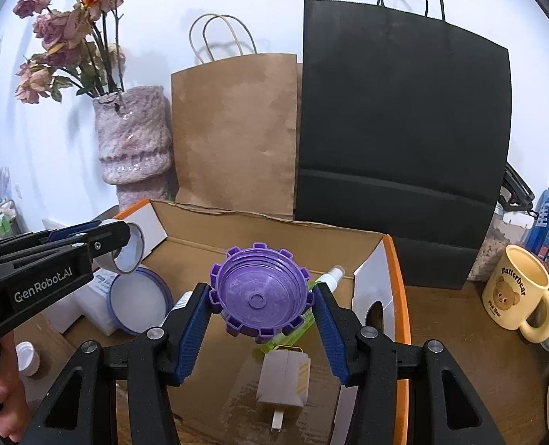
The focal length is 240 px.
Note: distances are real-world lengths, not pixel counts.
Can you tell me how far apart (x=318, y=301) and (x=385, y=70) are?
0.219m

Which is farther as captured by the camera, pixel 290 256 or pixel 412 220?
pixel 412 220

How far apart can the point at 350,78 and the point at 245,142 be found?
0.501 ft

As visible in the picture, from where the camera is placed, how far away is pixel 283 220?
264 millimetres

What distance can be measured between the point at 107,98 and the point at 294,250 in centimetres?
33.2

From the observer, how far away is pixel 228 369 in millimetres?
169

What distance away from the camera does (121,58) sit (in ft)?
1.017

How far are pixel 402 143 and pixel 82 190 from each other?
2.517ft

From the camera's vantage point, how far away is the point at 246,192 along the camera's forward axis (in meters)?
0.312

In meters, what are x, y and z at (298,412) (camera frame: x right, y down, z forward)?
(0.018, 0.127, 0.120)

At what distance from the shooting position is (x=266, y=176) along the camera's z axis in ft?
0.977

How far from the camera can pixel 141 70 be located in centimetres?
32.7

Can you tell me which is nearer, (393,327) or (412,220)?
(393,327)

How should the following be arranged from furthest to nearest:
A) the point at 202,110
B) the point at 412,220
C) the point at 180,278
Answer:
1. the point at 202,110
2. the point at 180,278
3. the point at 412,220

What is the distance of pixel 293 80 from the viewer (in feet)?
0.831

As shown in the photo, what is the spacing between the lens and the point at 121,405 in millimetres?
118

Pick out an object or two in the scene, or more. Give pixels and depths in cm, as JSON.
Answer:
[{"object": "blue-rimmed round lid", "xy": [139, 305], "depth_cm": 18.4}, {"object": "small tan carton", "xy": [285, 380], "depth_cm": 12.8}, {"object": "purple notched cap", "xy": [260, 292], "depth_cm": 11.5}]

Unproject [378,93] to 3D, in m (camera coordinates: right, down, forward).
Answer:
(0.104, -0.126, 0.191)
